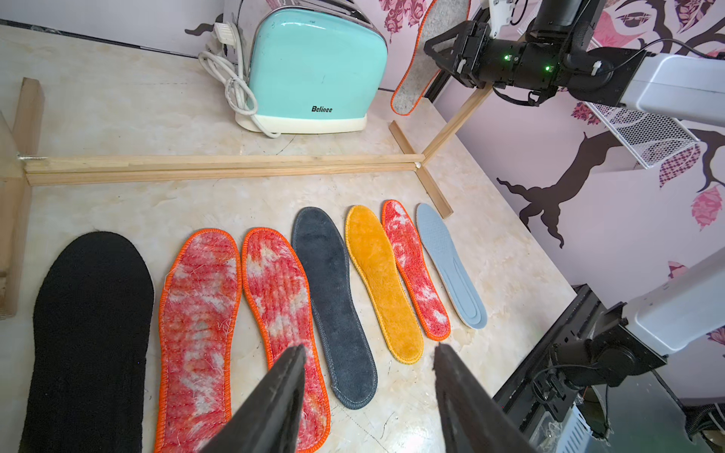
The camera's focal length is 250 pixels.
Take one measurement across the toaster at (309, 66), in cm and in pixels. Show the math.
True size ≈ 24.5 cm
Edges: (244, 66), (385, 66)
Size in the image = 385 − 244 = 141 px
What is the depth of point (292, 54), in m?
0.365
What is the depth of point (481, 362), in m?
0.401
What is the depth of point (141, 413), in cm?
21.2
